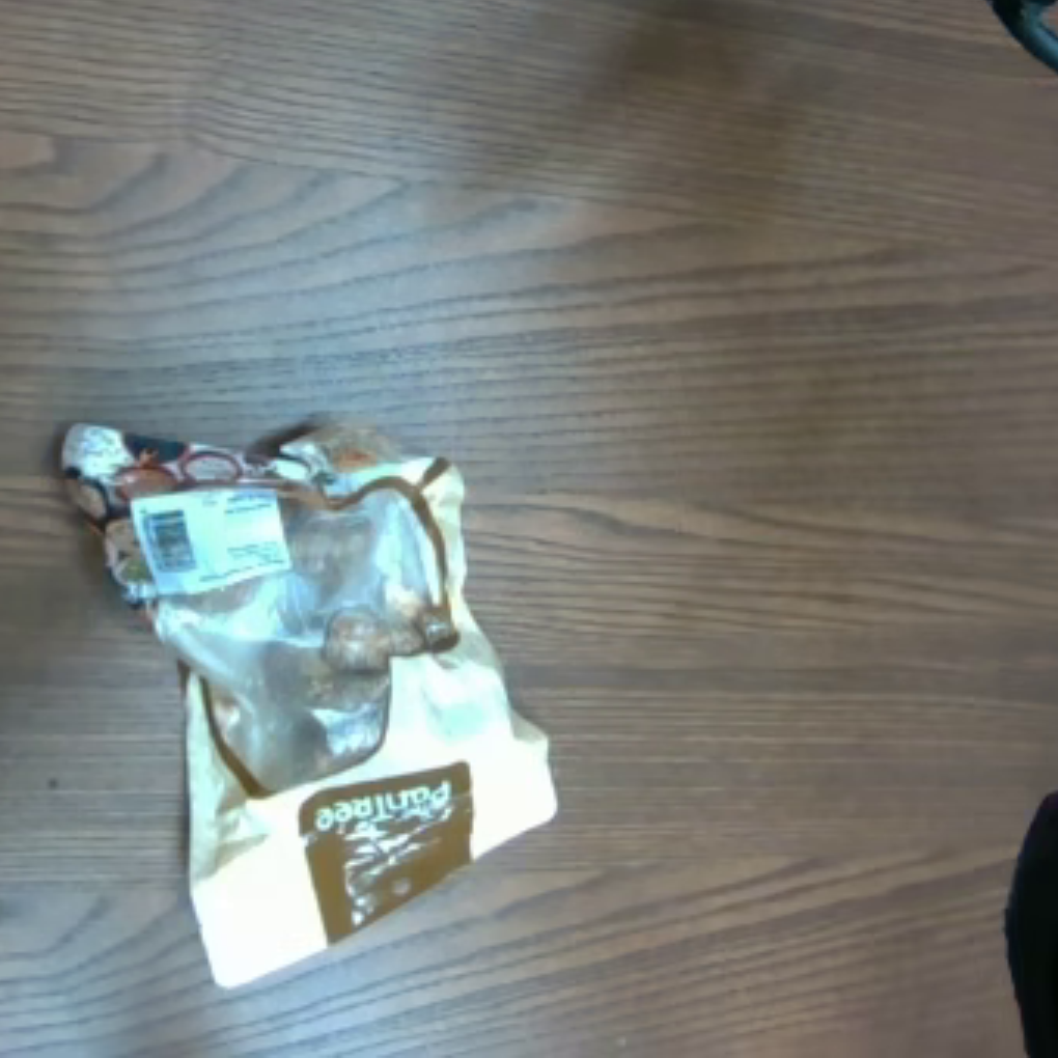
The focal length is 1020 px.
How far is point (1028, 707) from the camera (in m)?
0.493
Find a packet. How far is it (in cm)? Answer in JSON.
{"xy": [365, 760], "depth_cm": 37.0}
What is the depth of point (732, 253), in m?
0.433
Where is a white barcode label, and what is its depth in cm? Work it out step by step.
Position in the image: (213, 533)
Edge pixels: (145, 549), (280, 526)
Size in pixels = √((280 - 145)² + (549 - 526)²) = 137 px
Actual size ≈ 4.7 cm
Depth = focal length × actual size / size in pixels = 1020 × 4.7 / 137 = 35.0 cm
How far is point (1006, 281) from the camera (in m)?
0.469
